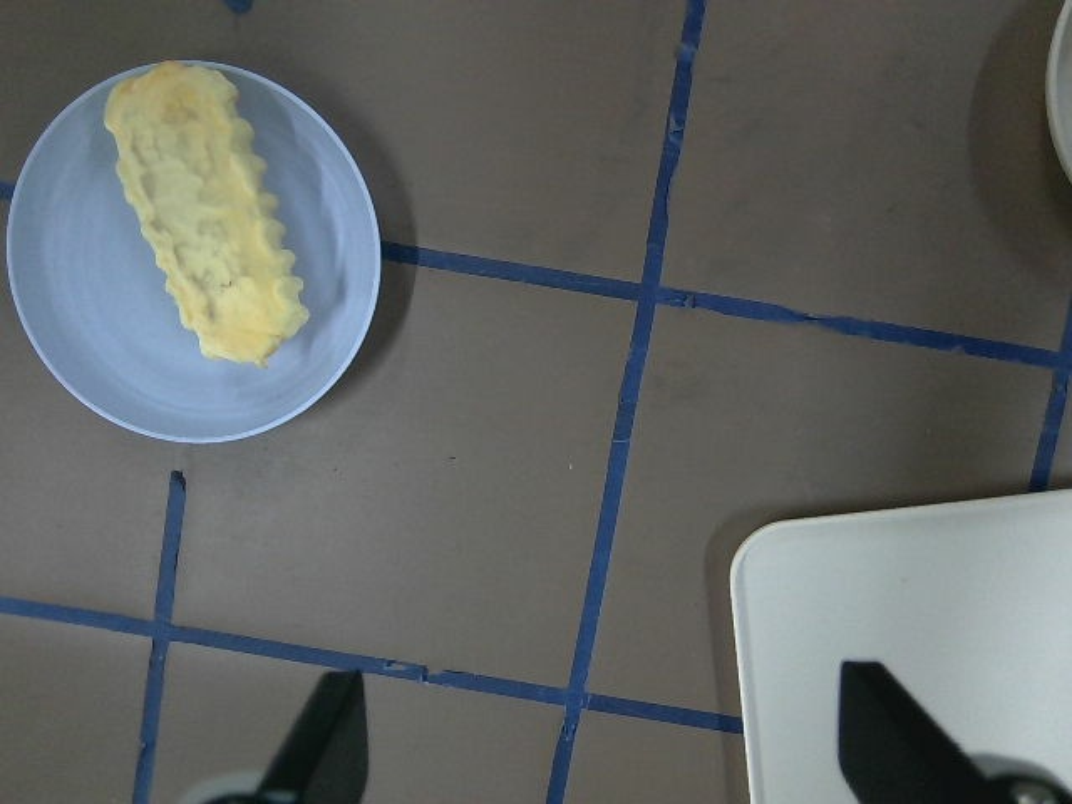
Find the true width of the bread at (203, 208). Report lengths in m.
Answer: 0.066 metres
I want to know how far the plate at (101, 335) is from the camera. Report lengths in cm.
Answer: 43.4 centimetres
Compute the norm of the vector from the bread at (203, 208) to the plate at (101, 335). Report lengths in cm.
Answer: 10.9 centimetres
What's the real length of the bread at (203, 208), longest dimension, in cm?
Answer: 15.5 centimetres
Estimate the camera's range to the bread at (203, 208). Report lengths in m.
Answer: 0.386 metres
